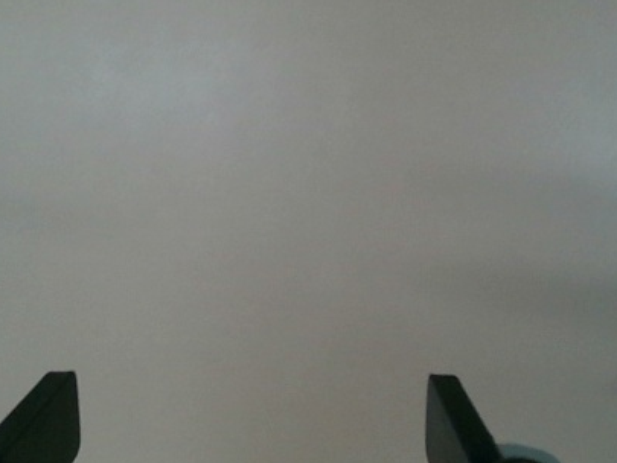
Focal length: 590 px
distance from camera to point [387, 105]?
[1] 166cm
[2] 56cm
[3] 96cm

2

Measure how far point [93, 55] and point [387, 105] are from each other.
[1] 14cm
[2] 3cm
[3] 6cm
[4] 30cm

4

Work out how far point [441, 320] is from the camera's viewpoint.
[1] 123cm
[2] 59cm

2

